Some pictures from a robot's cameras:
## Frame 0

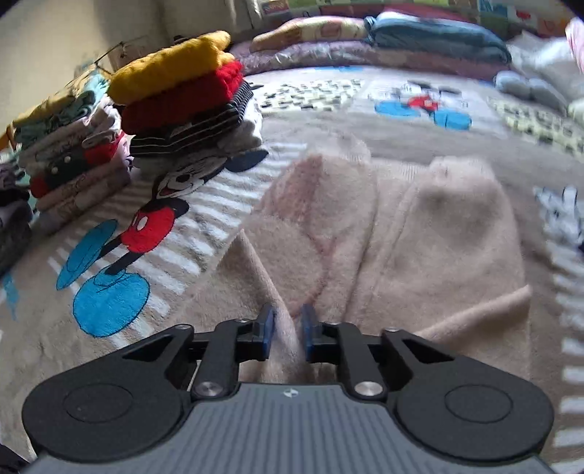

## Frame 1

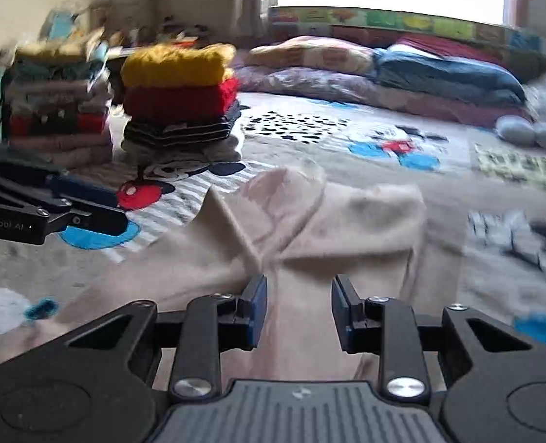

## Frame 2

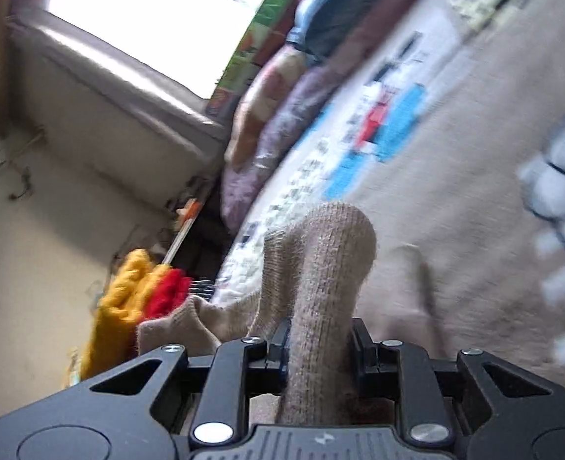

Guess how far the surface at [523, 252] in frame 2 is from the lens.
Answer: 4.8in
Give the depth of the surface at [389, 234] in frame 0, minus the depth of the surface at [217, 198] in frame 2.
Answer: -66.9in
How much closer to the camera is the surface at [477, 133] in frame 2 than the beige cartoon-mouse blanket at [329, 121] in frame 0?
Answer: 8.5in
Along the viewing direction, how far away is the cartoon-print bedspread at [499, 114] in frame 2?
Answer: 7.1in
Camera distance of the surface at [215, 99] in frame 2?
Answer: 62.3in
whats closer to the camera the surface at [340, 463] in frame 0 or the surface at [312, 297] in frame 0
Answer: the surface at [340, 463] in frame 0
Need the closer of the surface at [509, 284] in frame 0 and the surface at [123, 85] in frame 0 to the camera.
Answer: the surface at [509, 284] in frame 0
